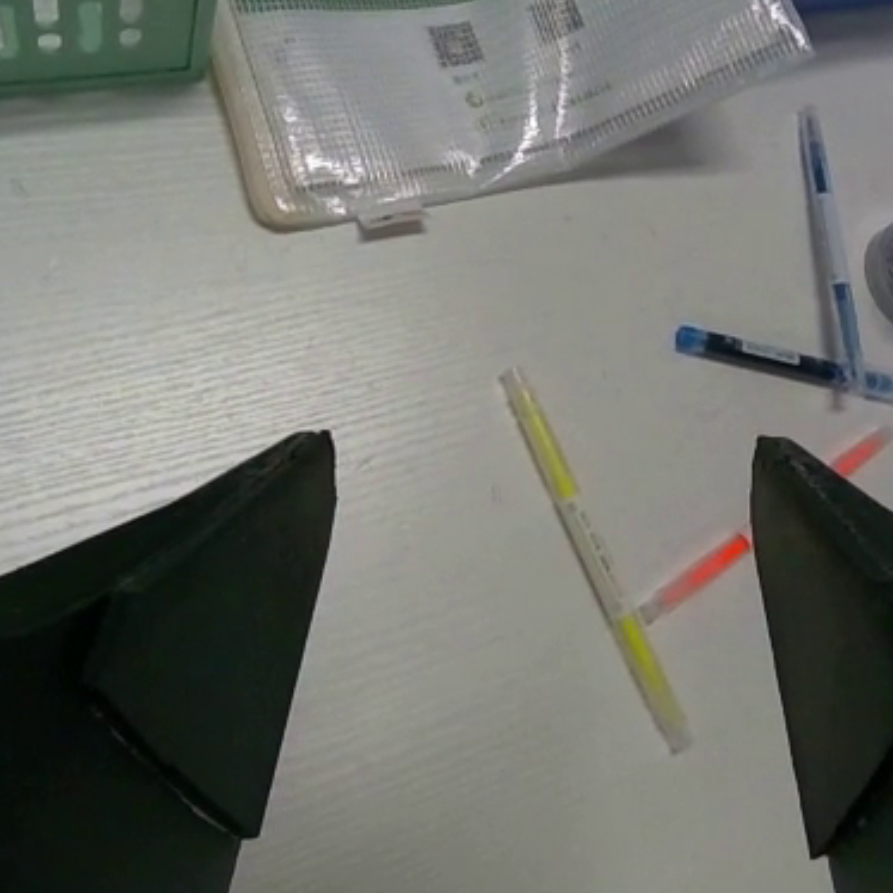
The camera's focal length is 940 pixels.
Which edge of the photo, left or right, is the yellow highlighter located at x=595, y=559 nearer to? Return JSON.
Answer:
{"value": "right"}
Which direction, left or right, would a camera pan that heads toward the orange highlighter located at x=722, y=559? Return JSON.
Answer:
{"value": "right"}
